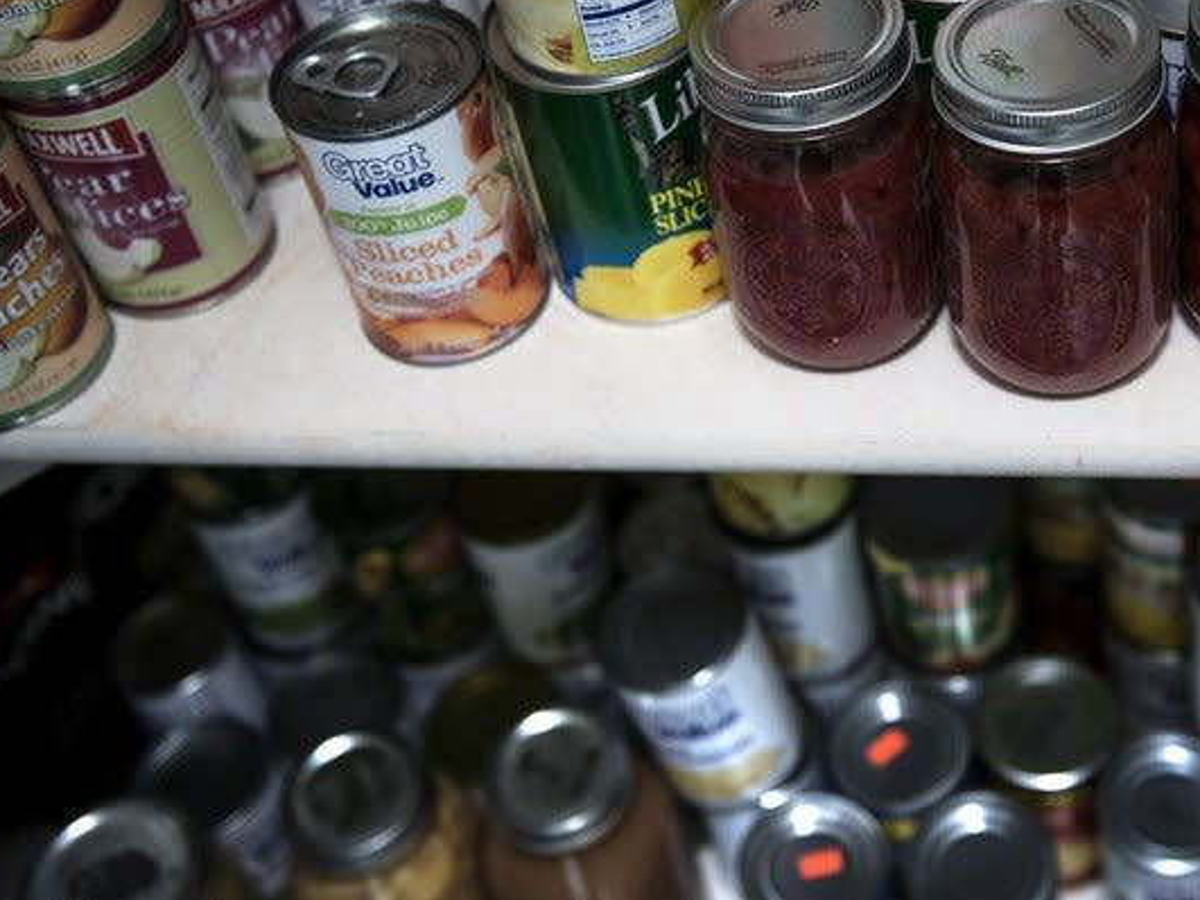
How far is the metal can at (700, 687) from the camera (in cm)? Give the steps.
Opposite edges: (640, 575), (761, 796)
Physical size ≈ 17.6 cm
Size in pixels = √((761 - 640)² + (796 - 575)²) = 252 px
Focal length ≈ 1710 px
Depth = focal length · physical size / size in pixels = 1710 · 17.6 / 252 = 119.4 cm
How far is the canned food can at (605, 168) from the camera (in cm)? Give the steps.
Opposite edges: (492, 12), (720, 300)
Physical size ≈ 19.3 cm
Size in pixels = √((720 - 492)² + (300 - 12)²) = 367 px
Depth = focal length · physical size / size in pixels = 1710 · 19.3 / 367 = 89.9 cm
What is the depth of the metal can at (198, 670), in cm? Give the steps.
Opposite edges: (111, 670), (256, 670)
Physical size ≈ 11.3 cm
Size in pixels = 256 - 111 = 145 px
Depth = focal length · physical size / size in pixels = 1710 · 11.3 / 145 = 133.3 cm
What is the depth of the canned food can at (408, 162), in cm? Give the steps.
Opposite edges: (354, 13), (469, 361)
Physical size ≈ 19.4 cm
Size in pixels = √((469 - 354)² + (361 - 13)²) = 367 px
Depth = focal length · physical size / size in pixels = 1710 · 19.4 / 367 = 90.4 cm
